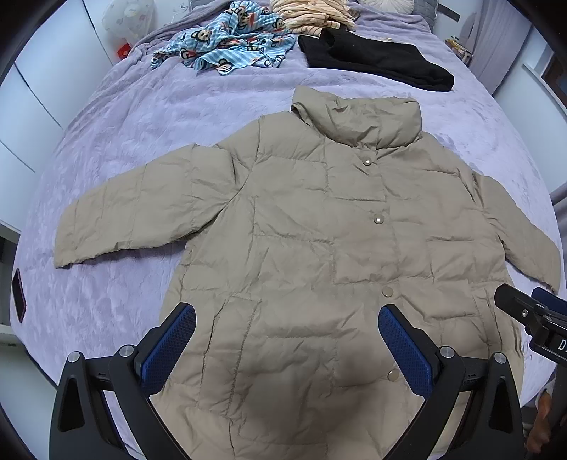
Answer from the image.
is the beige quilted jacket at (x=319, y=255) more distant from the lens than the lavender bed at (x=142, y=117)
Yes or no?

No.

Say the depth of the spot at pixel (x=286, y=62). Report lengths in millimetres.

Somewhere near 436mm.

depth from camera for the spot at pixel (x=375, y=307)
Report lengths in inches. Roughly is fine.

It's about 9in away.

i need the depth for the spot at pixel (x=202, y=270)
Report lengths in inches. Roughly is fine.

I'd say 10in.

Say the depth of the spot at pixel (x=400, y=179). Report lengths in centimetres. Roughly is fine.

30cm from the camera.

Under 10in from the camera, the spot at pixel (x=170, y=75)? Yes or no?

No.

